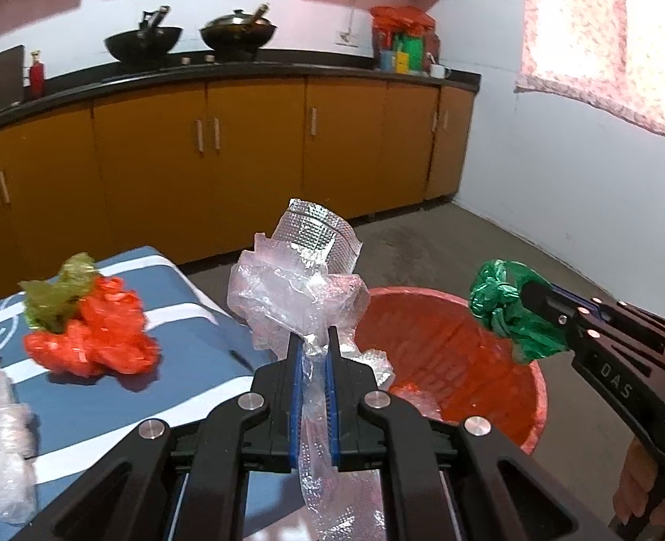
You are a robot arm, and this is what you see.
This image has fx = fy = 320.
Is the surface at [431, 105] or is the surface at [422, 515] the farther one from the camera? the surface at [431, 105]
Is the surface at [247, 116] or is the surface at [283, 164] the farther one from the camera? the surface at [283, 164]
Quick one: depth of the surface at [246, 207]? 1172 mm
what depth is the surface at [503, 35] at 1263 mm
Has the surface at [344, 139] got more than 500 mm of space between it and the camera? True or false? true
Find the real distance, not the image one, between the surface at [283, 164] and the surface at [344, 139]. 287 mm
